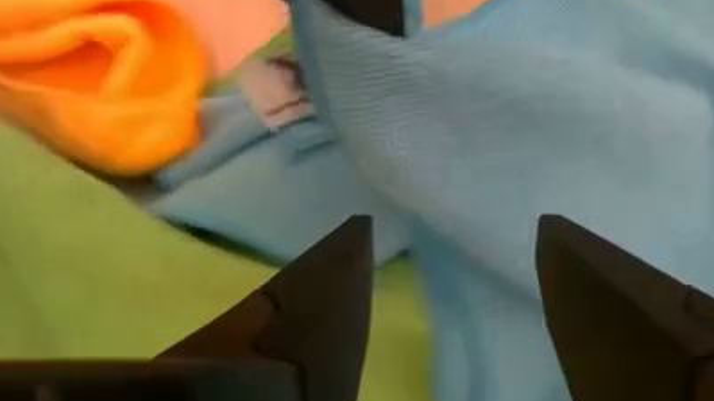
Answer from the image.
**Suppose the green towel at (17, 265) gets flicked horizontally so it crosses the whole picture before leaving. Does it go left or right?**
right

**Which way should a virtual pan shift the view, right or left, so that the blue towel at (625, 88) drifts toward the edge?**
left

